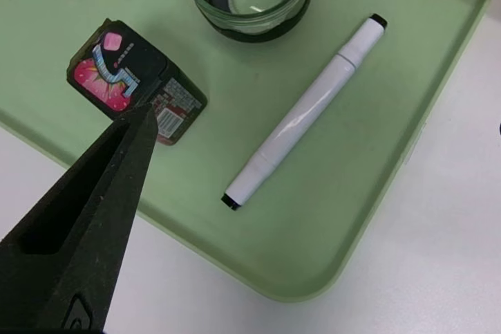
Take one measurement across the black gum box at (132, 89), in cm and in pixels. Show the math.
Actual span ≈ 4.0 cm
Endpoints: (110, 118), (162, 53)
Span in the image = √((162 − 110)² + (118 − 53)²) = 83 px
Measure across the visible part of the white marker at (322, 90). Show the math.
Actual span ≈ 15.3 cm
Endpoints: (228, 205), (382, 18)
Span in the image = √((382 − 228)² + (205 − 18)²) = 242 px
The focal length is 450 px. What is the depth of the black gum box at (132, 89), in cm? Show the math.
Distance from the camera = focal length × actual span / span in the image = 450 × 4.0 / 83 = 21.7 cm
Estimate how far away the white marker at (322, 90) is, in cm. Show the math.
Distance from the camera = focal length × actual span / span in the image = 450 × 15.3 / 242 = 28.5 cm
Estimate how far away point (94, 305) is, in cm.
8.0
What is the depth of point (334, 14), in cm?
30.4
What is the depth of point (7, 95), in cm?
31.0
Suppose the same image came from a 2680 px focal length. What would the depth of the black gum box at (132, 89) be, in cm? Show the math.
Distance from the camera = focal length × actual span / span in the image = 2680 × 4.0 / 83 = 129.2 cm
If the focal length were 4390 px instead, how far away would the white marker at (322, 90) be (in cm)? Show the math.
Distance from the camera = focal length × actual span / span in the image = 4390 × 15.3 / 242 = 277.5 cm
